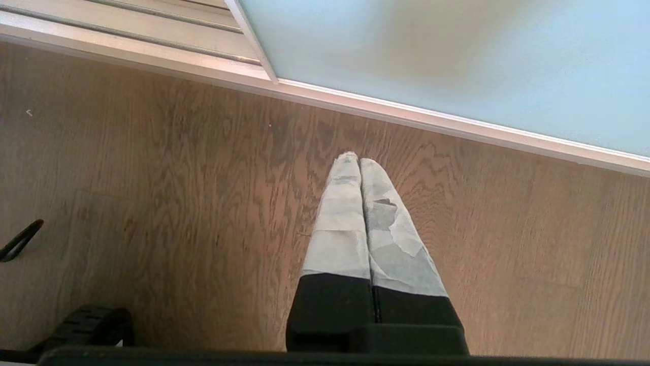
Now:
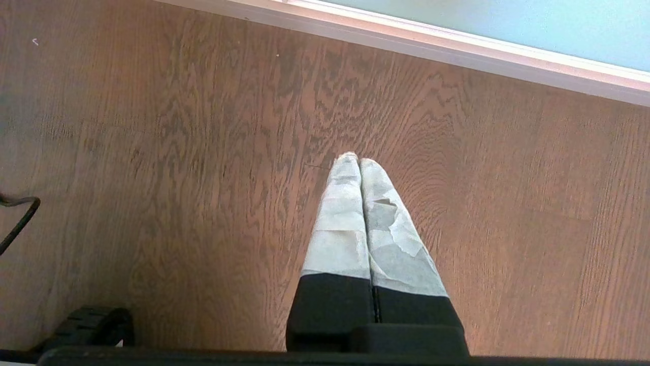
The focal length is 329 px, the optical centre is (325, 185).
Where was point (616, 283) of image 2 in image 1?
[608, 349]
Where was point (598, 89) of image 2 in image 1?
[589, 161]
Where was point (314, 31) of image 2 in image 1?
[306, 102]
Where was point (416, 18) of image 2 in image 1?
[406, 102]
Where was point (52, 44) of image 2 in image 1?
[46, 115]
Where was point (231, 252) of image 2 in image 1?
[224, 320]
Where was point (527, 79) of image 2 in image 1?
[519, 149]
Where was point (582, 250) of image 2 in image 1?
[573, 317]
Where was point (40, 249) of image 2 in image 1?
[34, 316]
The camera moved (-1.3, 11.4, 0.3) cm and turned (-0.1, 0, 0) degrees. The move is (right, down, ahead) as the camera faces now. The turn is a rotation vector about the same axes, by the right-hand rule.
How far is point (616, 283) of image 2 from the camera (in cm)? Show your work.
In image 1: (608, 349)
Lens distortion: small
Corrected for the turn = (608, 349) rotated by (0.1, 0, 0) degrees = (608, 348)
Disparity in y = 348 - 283 = 65 px
Pixels from centre = 348 - 185 = 163 px
Depth = (focal length × move down - pixels from centre × move ahead) / disparity = (329 × 11.4 - 163 × 0.3) / 65 = (3750.6 - 48.9) / 65 = 3701.7 / 65 = 56.9 cm
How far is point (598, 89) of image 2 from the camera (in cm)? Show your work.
In image 1: (589, 161)
Lens distortion: small
Corrected for the turn = (589, 161) rotated by (0.1, 0, 0) degrees = (589, 160)
Disparity in y = 160 - 89 = 71 px
Pixels from centre = 160 - 185 = -25 px
Depth = (focal length × move down - pixels from centre × move ahead) / disparity = (329 × 11.4 - (-25) × 0.3) / 71 = (3750.6 - (-7.5)) / 71 = 3758.1 / 71 = 52.9 cm
